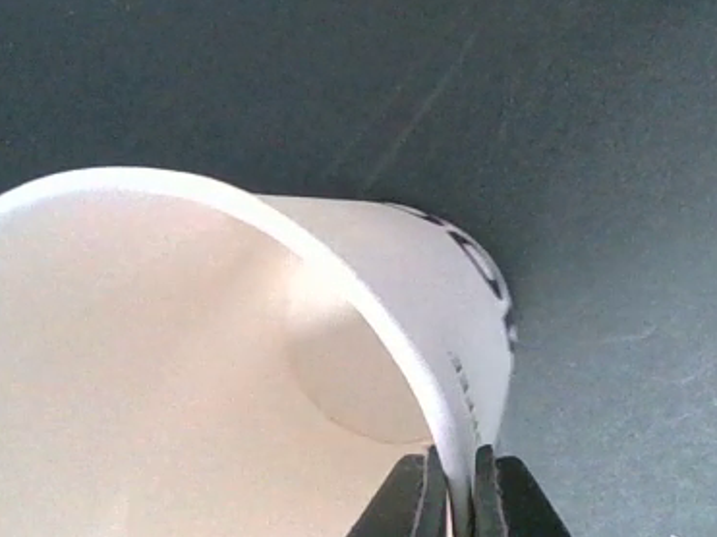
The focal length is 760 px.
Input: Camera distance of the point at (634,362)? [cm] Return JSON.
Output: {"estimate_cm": 18.9}
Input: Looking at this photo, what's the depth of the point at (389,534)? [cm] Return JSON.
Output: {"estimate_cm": 7.1}
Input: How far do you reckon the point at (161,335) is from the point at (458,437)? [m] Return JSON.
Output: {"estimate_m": 0.084}
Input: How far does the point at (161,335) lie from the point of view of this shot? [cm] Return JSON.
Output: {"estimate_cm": 15.7}
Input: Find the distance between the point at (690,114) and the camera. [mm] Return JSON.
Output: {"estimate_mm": 179}
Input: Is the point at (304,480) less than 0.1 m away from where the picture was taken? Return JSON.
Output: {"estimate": false}
